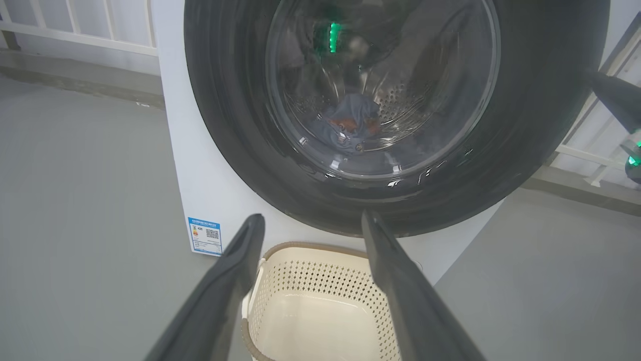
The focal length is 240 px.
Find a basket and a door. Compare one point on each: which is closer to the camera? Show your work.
Basket: at (321, 281), depth: about 53.3 cm
Door: at (225, 100), depth: about 32.2 cm
Depths: 32.2 < 53.3
Closer: door
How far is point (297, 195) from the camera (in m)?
0.386
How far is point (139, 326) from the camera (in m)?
0.430
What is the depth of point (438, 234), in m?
0.468
